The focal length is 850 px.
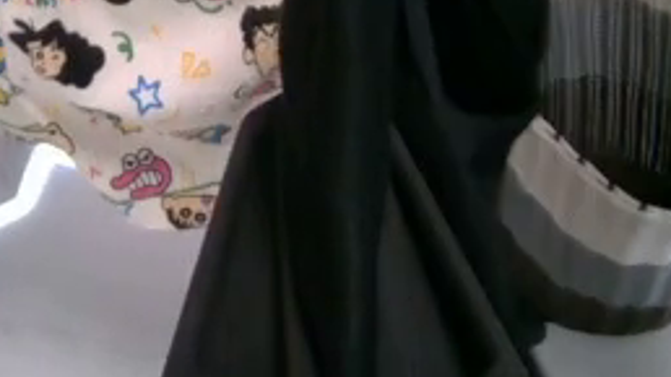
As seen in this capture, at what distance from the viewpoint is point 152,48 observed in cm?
55.8

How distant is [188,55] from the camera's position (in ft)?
1.834

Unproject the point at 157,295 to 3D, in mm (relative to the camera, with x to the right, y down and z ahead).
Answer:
(-297, 177, 1399)

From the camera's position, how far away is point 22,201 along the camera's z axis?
151.1 cm

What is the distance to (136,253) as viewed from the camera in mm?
1443

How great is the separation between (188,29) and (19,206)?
1.078 metres

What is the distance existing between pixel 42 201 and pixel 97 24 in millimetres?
1042

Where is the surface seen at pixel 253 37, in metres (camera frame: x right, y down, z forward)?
(-0.054, -0.099, 0.548)

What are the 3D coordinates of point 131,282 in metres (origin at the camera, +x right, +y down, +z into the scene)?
(-0.345, 0.158, 1.414)

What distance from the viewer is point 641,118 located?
1326 mm

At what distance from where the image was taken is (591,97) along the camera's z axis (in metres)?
1.348

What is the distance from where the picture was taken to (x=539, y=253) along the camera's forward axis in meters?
1.100

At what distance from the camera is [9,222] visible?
1.485 meters

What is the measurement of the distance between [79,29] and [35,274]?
970 mm

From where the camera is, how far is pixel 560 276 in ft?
3.627
